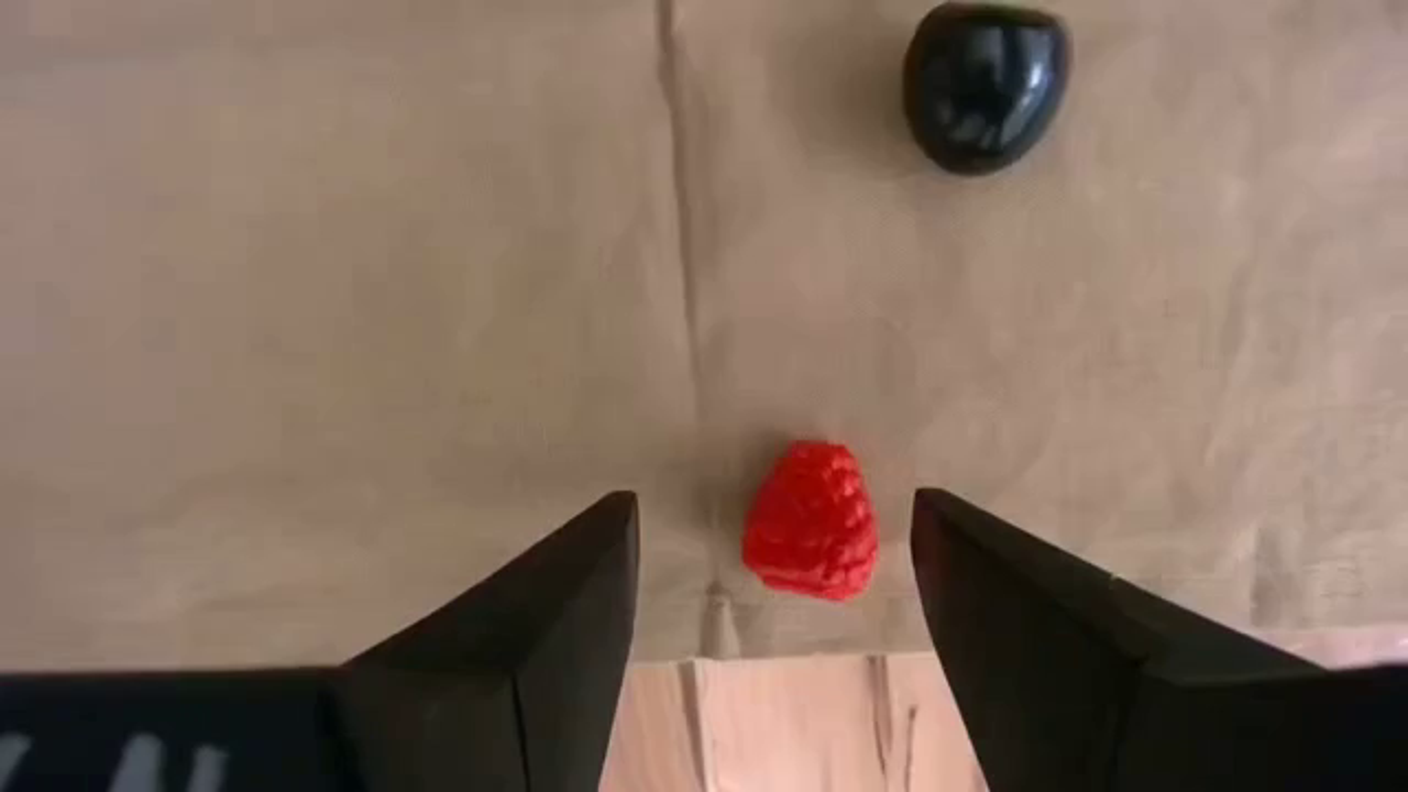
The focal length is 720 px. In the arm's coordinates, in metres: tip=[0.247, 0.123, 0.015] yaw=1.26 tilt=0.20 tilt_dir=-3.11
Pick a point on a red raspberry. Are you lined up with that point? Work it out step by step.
Red raspberry: pixel (808, 540)
Where the gripper would land: (785, 493)
Error right in the image ≈ 0.003 m
Error up in the image ≈ -0.007 m
Image right, in the arm's axes = (cos(yaw), sin(yaw)) = (cos(1.26), sin(1.26)) = (0.306, 0.952)
Image up, in the arm's axes = (-sin(yaw), cos(yaw)) = (-0.952, 0.306)
Move = error right × image right + error up × image up = 0.003 × (0.306, 0.952) + (-0.007) × (-0.952, 0.306) = (0.008, 0.001) m
Goal = tip + move = (0.247, 0.123) + (0.008, 0.001) = (0.255, 0.124) m
Length of the move = √(0.008² + 0.001²) = 0.008 m
Lined up (within 0.02 m)? 0.008 < 0.02, so yes
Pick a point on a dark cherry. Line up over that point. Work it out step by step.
Dark cherry: pixel (991, 51)
Where the gripper would land: (785, 493)
Error right in the image ≈ 0.028 m
Error up in the image ≈ 0.069 m
Image right, in the arm's axes = (cos(yaw), sin(yaw)) = (cos(1.26), sin(1.26)) = (0.306, 0.952)
Image up, in the arm's axes = (-sin(yaw), cos(yaw)) = (-0.952, 0.306)
Move = error right × image right + error up × image up = 0.028 × (0.306, 0.952) + 0.069 × (-0.952, 0.306) = (-0.057, 0.048) m
Goal = tip + move = (0.247, 0.123) + (-0.057, 0.048) = (0.190, 0.171) m
Length of the move = √((-0.057)² + 0.048²) = 0.075 m
Lined up to begin with (within 0.02 m)? 0.075 ≥ 0.02, so no
